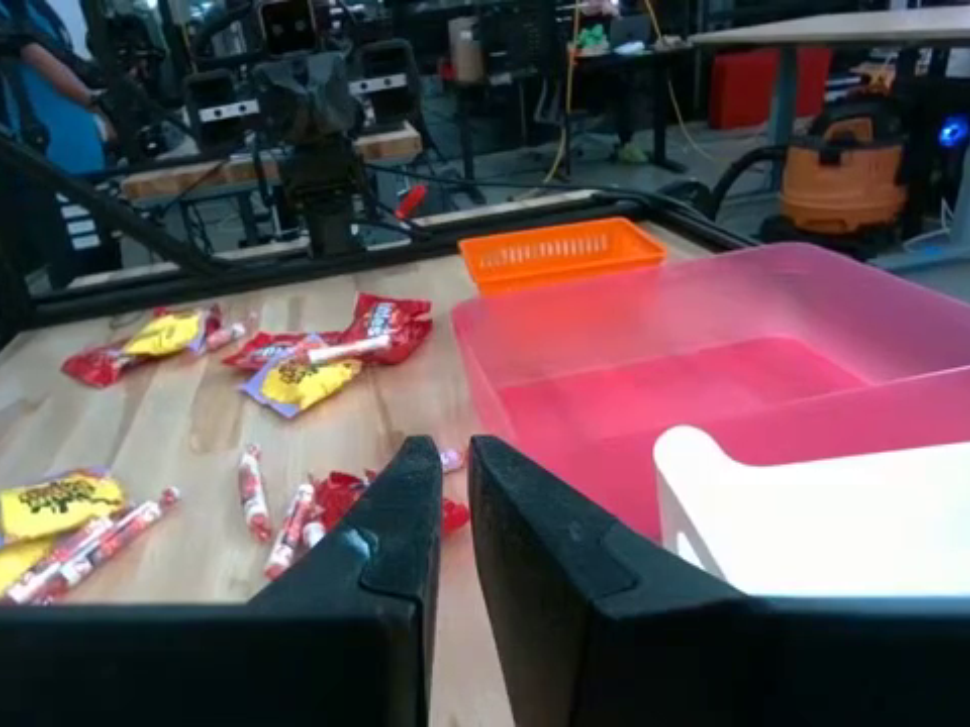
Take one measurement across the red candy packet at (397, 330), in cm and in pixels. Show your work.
Physical span ≈ 6.1 cm
Edge pixels: (350, 325), (424, 334)
Span in pixels = √((424 − 350)² + (334 − 325)²) = 75 px
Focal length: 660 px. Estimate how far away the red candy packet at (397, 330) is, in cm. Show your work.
Depth = focal length × physical span / span in pixels = 660 × 6.1 / 75 = 53.7 cm
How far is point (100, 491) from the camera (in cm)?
39.4
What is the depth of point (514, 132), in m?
4.113
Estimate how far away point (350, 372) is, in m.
0.496
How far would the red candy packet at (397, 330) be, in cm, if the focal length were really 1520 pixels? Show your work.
Depth = focal length × physical span / span in pixels = 1520 × 6.1 / 75 = 123.6 cm
